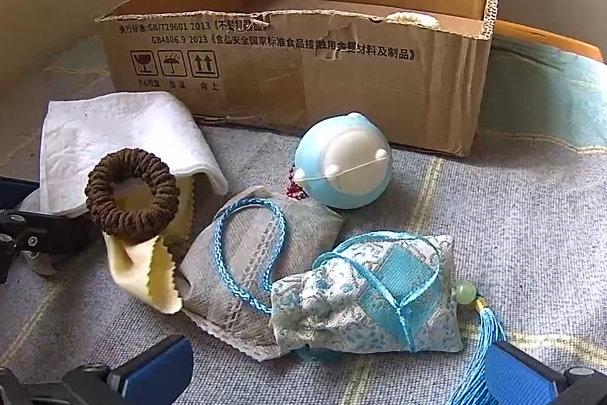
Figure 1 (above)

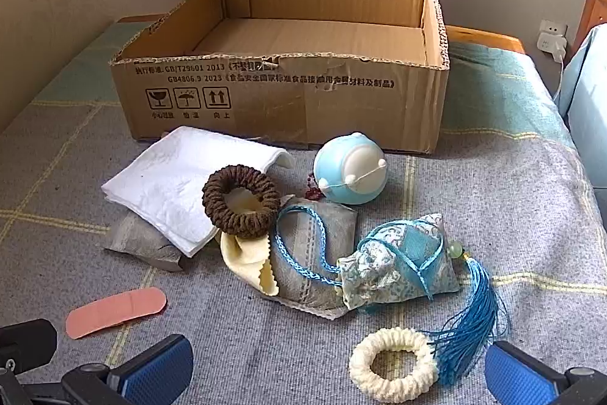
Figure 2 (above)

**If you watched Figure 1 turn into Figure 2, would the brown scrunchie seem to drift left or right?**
right

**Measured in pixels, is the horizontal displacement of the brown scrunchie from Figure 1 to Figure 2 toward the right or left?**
right

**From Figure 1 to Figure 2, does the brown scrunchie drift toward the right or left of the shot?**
right

